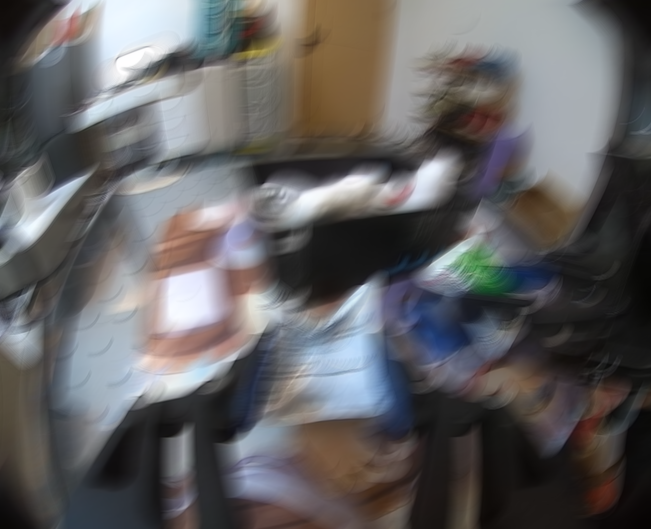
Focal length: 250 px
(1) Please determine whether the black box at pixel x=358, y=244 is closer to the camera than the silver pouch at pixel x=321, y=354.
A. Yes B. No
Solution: B. No
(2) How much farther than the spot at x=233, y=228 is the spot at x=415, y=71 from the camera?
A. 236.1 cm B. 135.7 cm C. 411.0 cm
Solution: B. 135.7 cm
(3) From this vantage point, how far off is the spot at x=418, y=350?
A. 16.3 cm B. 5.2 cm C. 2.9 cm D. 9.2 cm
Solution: A. 16.3 cm
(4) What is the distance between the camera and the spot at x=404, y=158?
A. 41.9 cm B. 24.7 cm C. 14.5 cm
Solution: B. 24.7 cm
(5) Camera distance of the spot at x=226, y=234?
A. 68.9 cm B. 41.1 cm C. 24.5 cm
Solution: C. 24.5 cm
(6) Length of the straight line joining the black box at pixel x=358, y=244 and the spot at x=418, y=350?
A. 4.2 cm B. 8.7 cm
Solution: B. 8.7 cm
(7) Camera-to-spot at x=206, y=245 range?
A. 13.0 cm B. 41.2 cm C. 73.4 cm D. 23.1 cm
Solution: D. 23.1 cm
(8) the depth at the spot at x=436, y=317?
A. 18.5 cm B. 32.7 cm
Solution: A. 18.5 cm
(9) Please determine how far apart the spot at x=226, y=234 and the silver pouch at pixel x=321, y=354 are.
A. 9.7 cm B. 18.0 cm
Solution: B. 18.0 cm
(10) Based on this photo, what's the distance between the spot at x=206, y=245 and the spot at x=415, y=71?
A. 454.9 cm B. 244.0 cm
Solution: B. 244.0 cm
